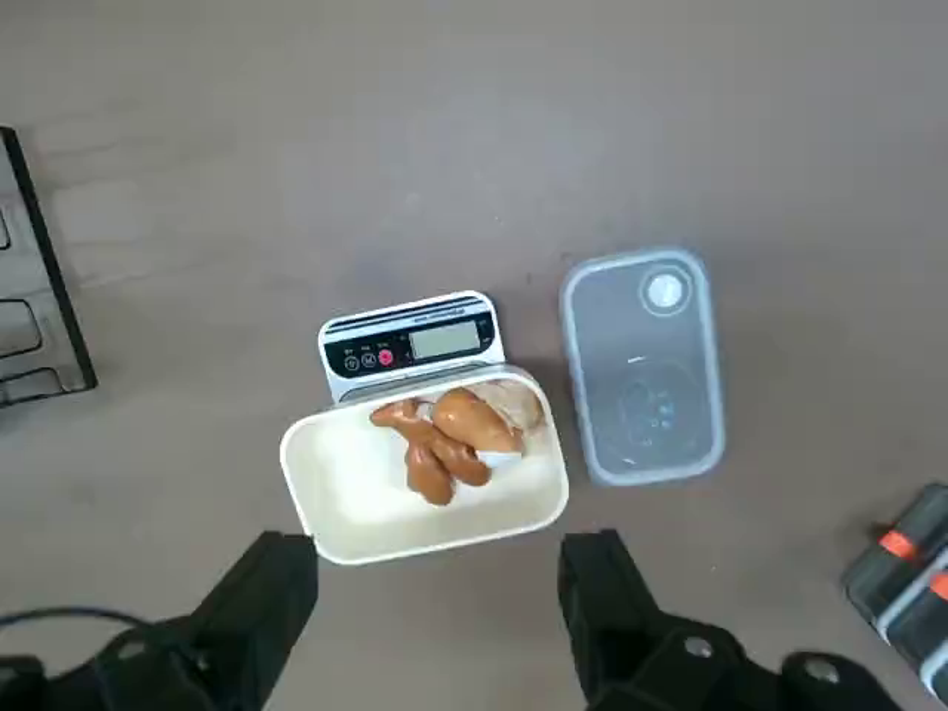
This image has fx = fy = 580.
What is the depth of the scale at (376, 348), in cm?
47.4
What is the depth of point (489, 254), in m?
0.457
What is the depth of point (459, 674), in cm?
55.3
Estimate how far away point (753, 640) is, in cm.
52.0
